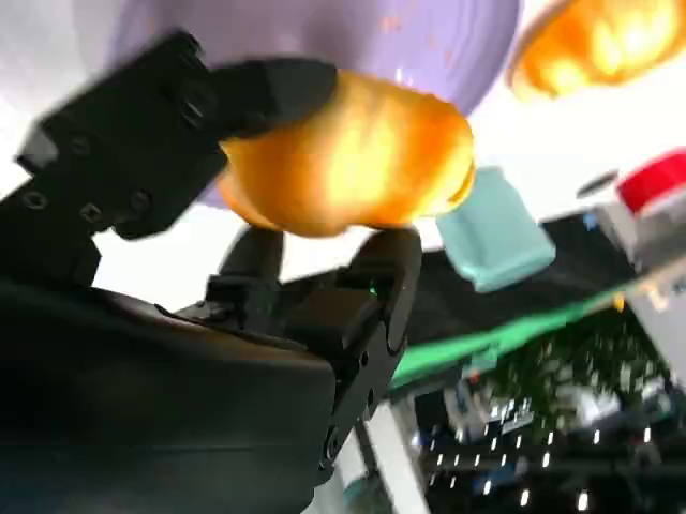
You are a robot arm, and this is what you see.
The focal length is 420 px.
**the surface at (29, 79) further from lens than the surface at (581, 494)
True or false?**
false

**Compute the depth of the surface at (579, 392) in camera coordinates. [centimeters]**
360.7 cm

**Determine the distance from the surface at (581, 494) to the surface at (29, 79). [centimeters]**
487.9 cm

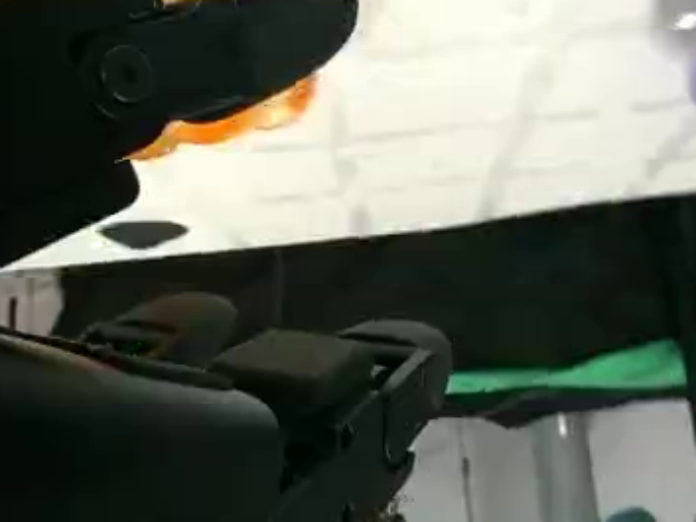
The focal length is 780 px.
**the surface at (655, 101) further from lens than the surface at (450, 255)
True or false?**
false

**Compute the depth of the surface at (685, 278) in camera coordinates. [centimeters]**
81.3 cm

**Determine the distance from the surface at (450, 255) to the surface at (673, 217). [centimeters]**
22.7 cm

